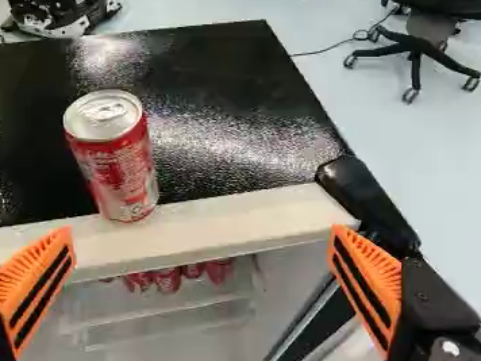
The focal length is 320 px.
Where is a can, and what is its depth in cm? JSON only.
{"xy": [110, 157], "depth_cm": 22.5}
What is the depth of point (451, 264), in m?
1.077
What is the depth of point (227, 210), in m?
0.292
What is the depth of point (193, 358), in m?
0.799
